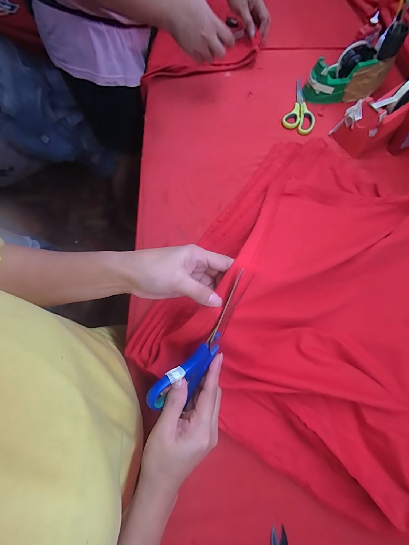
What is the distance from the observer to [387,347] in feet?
1.103

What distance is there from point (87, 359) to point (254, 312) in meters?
0.191

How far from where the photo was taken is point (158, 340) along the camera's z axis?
350 mm

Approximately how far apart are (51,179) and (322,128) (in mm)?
1567

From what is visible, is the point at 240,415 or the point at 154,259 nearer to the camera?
the point at 154,259

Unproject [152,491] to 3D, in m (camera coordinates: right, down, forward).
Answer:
(-0.050, 0.212, 0.231)

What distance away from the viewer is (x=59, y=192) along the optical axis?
1.580 m

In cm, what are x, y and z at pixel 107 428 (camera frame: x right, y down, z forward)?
(-9.4, 15.2, 23.2)

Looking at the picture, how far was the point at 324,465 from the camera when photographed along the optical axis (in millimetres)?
313

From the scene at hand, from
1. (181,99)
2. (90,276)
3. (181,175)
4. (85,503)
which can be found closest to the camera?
(85,503)

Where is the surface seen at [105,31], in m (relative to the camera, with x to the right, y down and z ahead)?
(-0.234, -0.566, 0.563)

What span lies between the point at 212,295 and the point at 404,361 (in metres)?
0.290

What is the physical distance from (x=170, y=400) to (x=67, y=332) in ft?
0.405

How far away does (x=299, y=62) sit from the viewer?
25.29 inches

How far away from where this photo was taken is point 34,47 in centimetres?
92.2

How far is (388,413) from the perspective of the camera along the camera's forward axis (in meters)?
0.303

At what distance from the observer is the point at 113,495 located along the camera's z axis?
0.199m

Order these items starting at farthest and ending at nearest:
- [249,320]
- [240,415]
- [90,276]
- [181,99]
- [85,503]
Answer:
[181,99] > [240,415] > [249,320] > [90,276] > [85,503]

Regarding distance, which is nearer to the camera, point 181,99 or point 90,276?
point 90,276

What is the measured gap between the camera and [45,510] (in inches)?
6.10

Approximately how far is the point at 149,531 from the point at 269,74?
89.9cm

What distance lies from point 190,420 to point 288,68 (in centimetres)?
83.8
